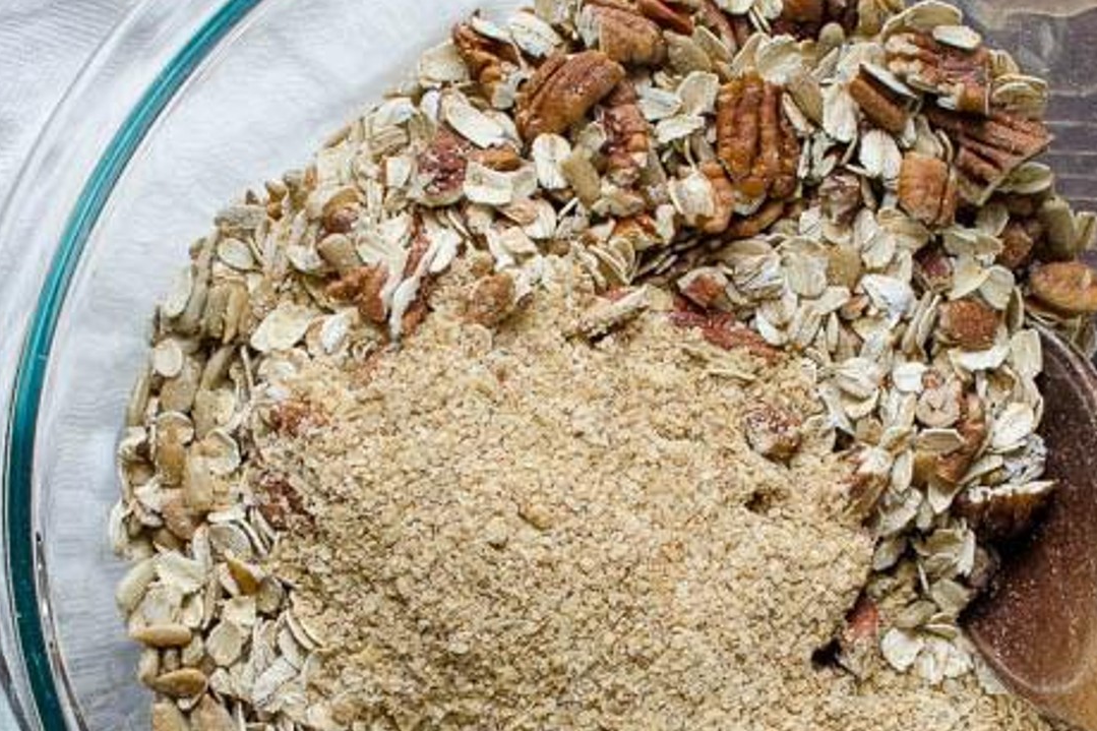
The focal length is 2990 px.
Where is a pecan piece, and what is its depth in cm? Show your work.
Pixel: (756, 139)
Edge pixels: (741, 76), (773, 196)
Apparent span = √((773 − 741)² + (196 − 76)²) = 124 px
Physical span ≈ 2.3 cm
Depth = focal length × physical span ÷ apparent span = 2990 × 2.3 ÷ 124 = 55.5 cm
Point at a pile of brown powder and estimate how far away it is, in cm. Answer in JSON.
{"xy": [604, 592], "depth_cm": 54.6}
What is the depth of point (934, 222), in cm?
56.9
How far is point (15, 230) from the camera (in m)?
0.566
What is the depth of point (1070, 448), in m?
0.575
